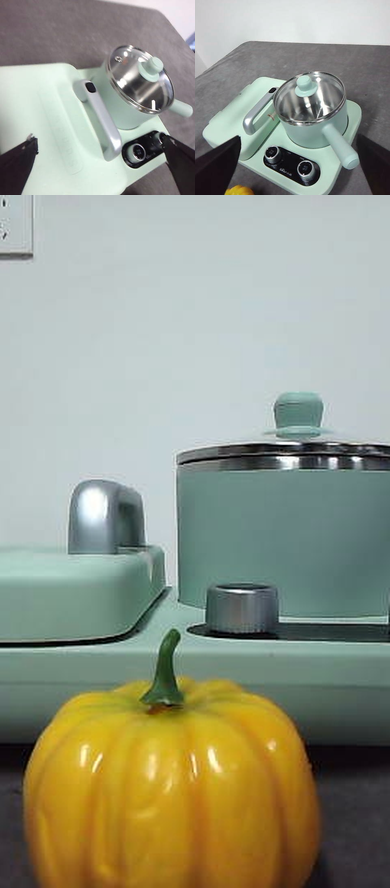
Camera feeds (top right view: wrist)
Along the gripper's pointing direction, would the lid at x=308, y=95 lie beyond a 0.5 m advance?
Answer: No
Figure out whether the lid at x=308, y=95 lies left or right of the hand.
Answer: Right
